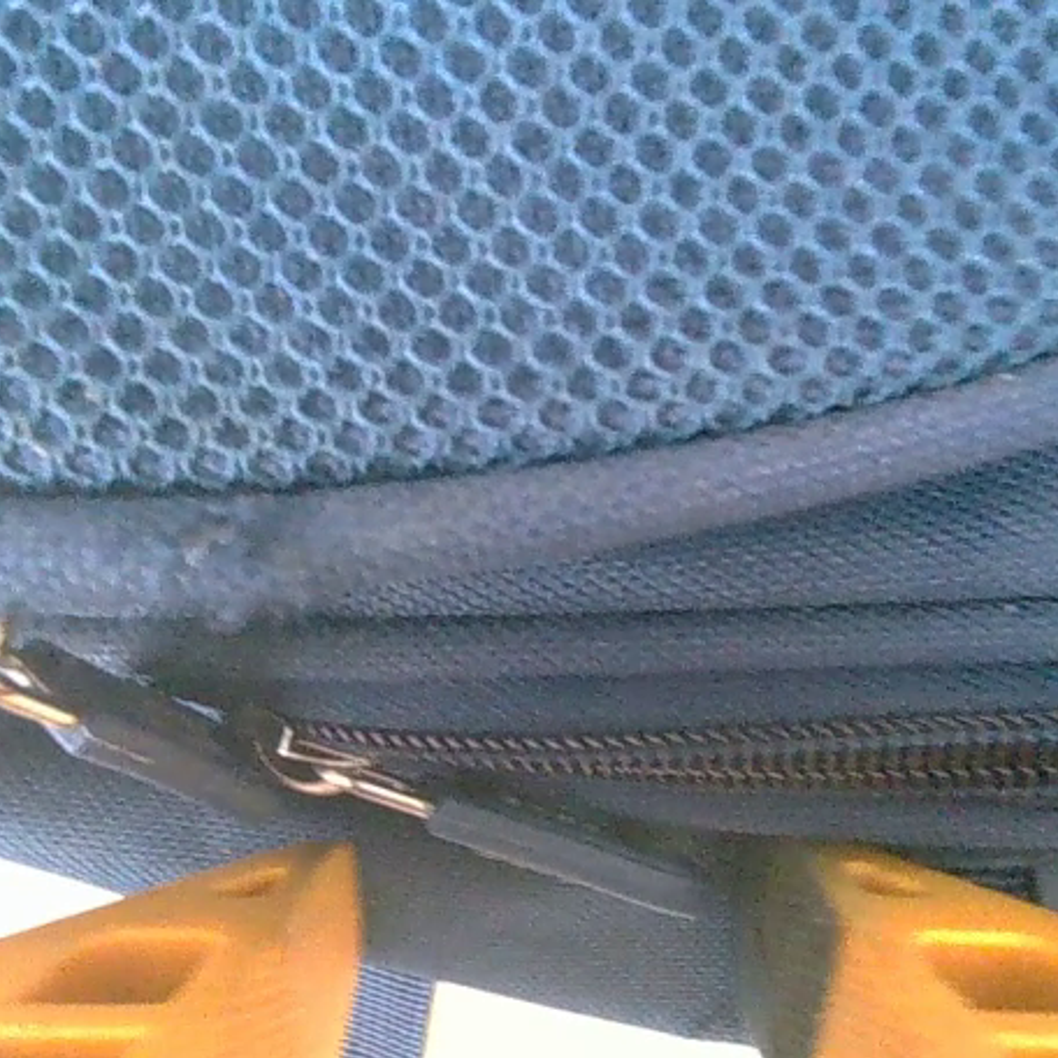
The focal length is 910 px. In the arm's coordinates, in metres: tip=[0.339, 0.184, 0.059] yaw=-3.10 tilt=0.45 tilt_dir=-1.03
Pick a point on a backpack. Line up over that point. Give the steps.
Backpack: at (520, 233)
Going straight down, the gripper lands at: (586, 886)
Gap right in the picture ≈ 0.001 m
Gap up in the picture ≈ 0.061 m
Picture right, in the arm's axes = (cos(yaw), sin(yaw)) = (cos(-3.10), sin(-3.10)) = (-0.999, -0.042)
Picture up, in the arm's axes = (-sin(yaw), cos(yaw)) = (0.042, -0.999)
Move = gap right × picture right + gap up × picture up = 0.001 × (-0.999, -0.042) + 0.061 × (0.042, -0.999) = (0.002, -0.061) m
Target = tip + move = (0.339, 0.184) + (0.002, -0.061) = (0.341, 0.123) m
Length of the move = √(0.002² + (-0.061)²) = 0.061 m
Lined up before moving (within 0.02 m)? 0.061 ≥ 0.02, so no
